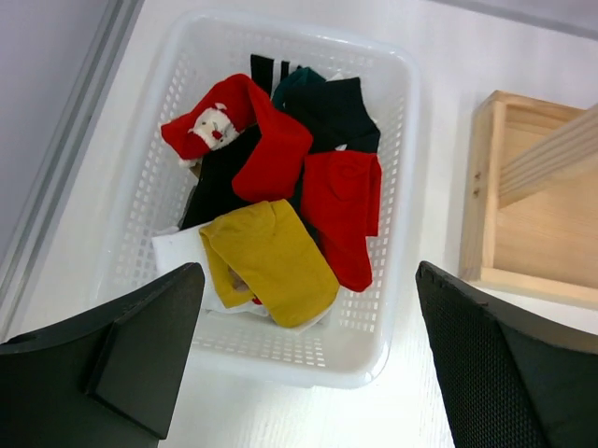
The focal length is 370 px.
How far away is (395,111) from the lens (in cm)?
39.3

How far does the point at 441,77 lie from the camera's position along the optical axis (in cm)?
50.3

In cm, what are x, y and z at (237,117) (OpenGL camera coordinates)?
(-6.6, 10.7, -36.3)

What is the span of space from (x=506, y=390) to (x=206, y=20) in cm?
41.4

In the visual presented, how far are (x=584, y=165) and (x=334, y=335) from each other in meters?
0.279

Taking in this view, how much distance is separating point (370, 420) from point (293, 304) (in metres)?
0.160

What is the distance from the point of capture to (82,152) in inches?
17.68

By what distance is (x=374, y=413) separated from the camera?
1.307ft

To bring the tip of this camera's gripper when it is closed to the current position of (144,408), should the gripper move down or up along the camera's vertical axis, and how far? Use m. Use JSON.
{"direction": "down", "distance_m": 0.031}

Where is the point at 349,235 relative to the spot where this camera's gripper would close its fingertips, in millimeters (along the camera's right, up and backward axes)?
(42, 9, -196)

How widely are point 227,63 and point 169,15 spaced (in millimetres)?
163

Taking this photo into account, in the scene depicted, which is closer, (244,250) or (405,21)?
(244,250)

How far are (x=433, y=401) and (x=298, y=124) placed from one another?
0.338 m

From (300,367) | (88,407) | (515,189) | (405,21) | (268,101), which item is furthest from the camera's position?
(405,21)

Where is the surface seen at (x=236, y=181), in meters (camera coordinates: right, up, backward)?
(-0.062, 0.040, -0.340)

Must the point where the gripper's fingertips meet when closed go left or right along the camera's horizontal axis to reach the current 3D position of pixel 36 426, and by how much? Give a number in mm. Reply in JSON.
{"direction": "left", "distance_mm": 49}

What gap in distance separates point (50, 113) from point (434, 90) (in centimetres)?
50.8

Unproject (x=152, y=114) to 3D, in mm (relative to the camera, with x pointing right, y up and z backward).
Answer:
(-146, 107, -350)

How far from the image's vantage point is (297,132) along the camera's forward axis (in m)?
0.357

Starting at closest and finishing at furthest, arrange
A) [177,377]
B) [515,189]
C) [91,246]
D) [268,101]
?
[177,377] → [268,101] → [515,189] → [91,246]

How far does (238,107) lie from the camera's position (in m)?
0.353

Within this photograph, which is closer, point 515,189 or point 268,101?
point 268,101

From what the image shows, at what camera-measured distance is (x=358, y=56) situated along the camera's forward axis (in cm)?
39.1

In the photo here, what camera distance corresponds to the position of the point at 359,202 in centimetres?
33.9

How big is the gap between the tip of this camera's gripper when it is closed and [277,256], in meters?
0.198

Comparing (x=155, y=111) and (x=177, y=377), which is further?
(x=155, y=111)

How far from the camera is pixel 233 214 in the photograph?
12.75 inches
